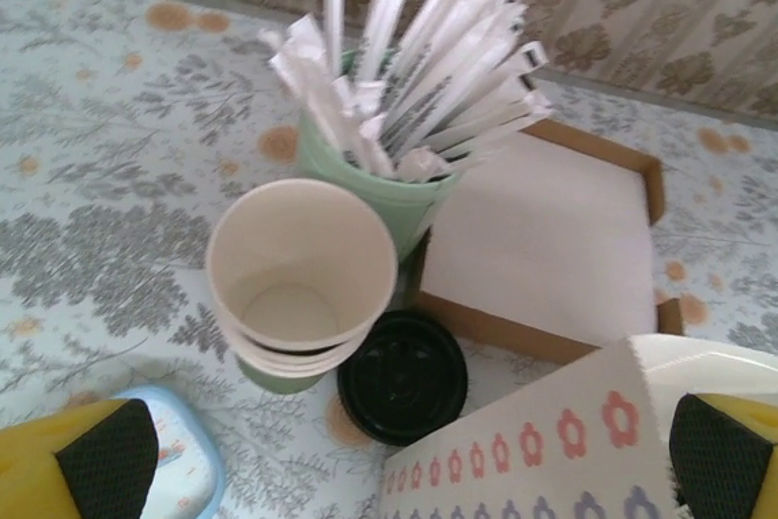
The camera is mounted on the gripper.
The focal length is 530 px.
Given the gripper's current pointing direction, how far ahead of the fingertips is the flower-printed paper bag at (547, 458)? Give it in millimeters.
51 millimeters or so.
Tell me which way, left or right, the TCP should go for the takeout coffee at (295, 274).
Left, no doubt.
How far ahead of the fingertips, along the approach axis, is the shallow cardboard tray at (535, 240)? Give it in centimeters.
About 31.5 centimeters, forward only.
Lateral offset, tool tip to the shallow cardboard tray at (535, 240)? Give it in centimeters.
Maybe 10.6 centimeters right.
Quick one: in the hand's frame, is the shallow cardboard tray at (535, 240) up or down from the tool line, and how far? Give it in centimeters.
It's 12.7 centimeters down in the gripper's frame.
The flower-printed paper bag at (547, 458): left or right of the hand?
Right for the flower-printed paper bag at (547, 458).
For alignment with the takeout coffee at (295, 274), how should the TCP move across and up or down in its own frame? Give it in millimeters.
Move the gripper 70 millimeters left and 103 millimeters down.
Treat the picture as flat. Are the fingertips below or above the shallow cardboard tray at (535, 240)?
In the picture, the fingertips are below the shallow cardboard tray at (535, 240).
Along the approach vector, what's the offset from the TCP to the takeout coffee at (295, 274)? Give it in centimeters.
I'd say 22.2 centimeters.
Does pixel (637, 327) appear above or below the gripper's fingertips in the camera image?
In the camera image, pixel (637, 327) is above the gripper's fingertips.
